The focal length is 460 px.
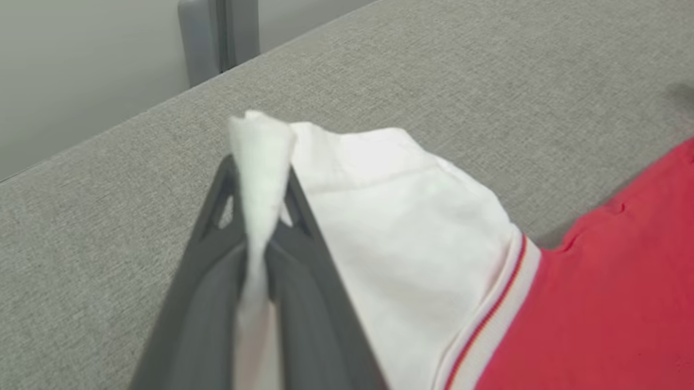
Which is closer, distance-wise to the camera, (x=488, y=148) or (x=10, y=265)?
(x=10, y=265)

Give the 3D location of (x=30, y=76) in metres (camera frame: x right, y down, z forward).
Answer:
(-0.336, -0.123, 0.435)

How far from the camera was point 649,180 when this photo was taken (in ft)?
0.790

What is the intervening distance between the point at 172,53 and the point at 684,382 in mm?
544

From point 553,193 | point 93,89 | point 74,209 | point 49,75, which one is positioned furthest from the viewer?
point 93,89

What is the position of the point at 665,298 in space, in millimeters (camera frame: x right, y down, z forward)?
(128, 41, 214)

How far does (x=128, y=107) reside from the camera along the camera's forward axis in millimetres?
556

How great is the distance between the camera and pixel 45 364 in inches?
6.85

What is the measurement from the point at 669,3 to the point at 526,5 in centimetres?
10.6

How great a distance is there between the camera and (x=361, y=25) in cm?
33.0

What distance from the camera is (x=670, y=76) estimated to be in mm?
305

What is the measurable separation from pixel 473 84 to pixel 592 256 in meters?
0.116

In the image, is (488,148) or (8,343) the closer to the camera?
(8,343)

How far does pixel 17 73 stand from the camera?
421 mm

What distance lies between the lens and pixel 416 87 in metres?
0.280

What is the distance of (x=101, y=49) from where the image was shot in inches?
18.45

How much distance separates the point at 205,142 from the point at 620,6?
0.310 m

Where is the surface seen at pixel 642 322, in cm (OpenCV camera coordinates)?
(11.4, 4.9, 20.7)

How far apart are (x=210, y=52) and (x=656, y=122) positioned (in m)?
0.487

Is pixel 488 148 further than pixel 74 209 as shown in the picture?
Yes

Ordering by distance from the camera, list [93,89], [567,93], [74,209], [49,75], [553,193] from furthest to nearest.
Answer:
[93,89]
[49,75]
[567,93]
[553,193]
[74,209]

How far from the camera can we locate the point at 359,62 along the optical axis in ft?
0.969

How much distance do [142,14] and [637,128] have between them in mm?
462
